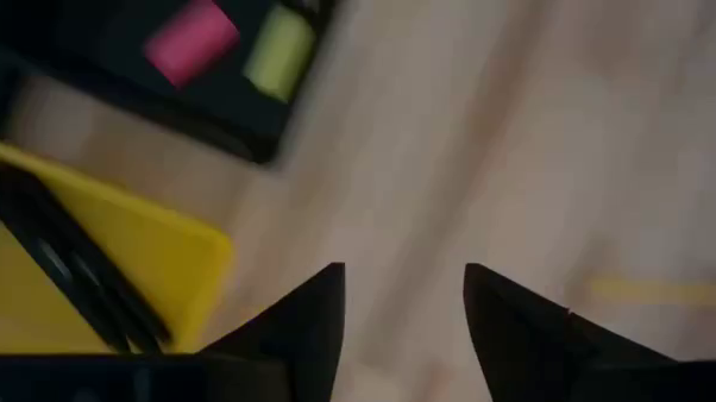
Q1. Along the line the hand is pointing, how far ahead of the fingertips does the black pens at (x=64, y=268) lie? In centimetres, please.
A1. Roughly 9.1 centimeters

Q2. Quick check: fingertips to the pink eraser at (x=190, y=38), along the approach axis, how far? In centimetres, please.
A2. Roughly 13.9 centimeters

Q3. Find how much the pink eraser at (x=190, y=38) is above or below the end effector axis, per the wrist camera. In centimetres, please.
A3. Up 7.7 centimeters

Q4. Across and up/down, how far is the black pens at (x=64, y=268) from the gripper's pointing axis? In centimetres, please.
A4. Left 18.3 centimeters and down 4.3 centimeters

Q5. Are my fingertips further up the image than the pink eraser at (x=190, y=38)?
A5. No

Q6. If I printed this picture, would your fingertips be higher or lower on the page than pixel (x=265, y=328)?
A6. Higher

